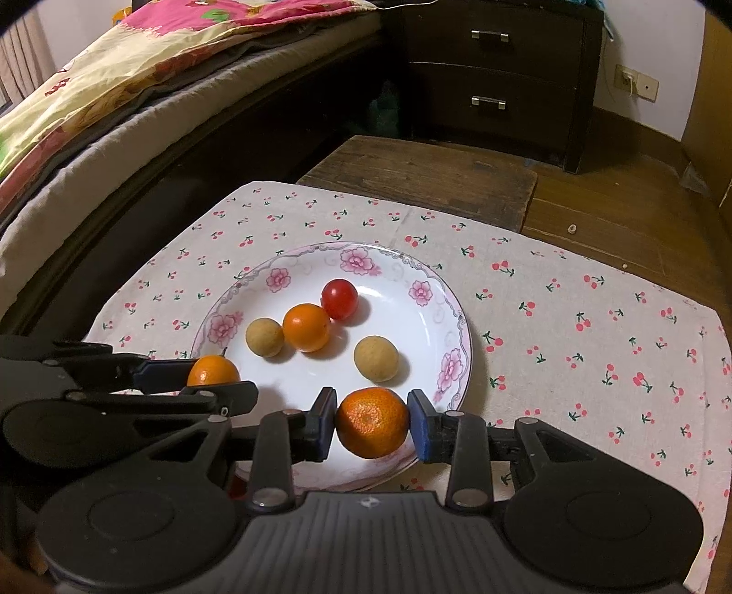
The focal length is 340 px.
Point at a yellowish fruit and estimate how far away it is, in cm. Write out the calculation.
Pixel: (265, 337)
Edge pixels: (264, 317), (264, 357)
Span in pixels = 357 - 317 = 40 px
Physical span ≈ 2.7 cm
Depth = focal length · physical span / span in pixels = 340 · 2.7 / 40 = 23.0 cm
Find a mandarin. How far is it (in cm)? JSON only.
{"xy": [372, 417], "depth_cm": 12.5}
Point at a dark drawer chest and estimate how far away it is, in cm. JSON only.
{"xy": [504, 75], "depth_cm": 64.9}
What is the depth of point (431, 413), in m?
0.110
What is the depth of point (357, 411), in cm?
12.7
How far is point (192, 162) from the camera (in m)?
0.380
